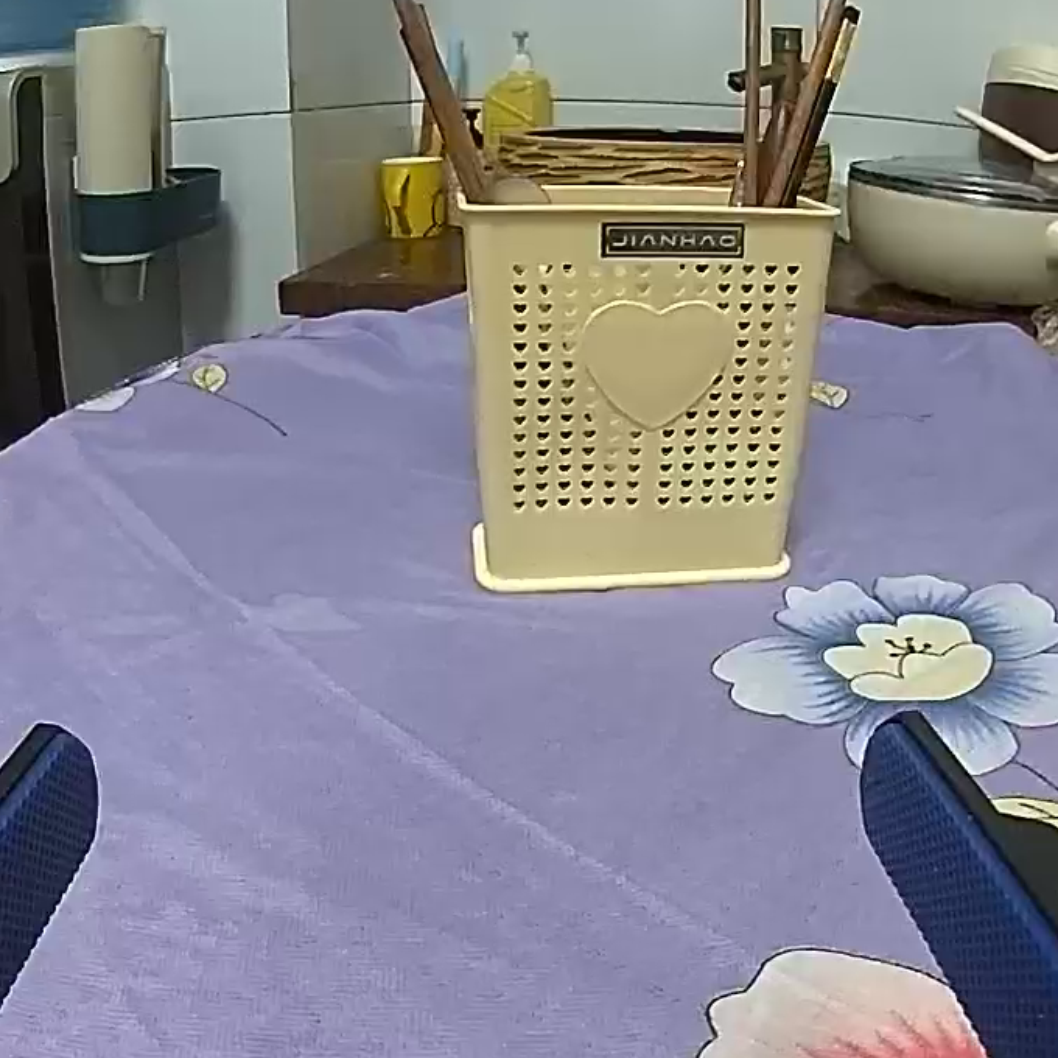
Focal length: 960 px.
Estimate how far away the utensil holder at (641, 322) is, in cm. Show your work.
Physical span ≈ 13.1 cm
Opposite edges: (475, 388), (809, 388)
Span in the image = 809 − 475 = 334 px
Distance from the camera = focal length × physical span / span in the image = 960 × 13.1 / 334 = 37.7 cm
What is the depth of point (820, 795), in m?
0.263
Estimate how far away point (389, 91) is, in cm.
127.8
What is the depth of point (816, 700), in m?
0.307
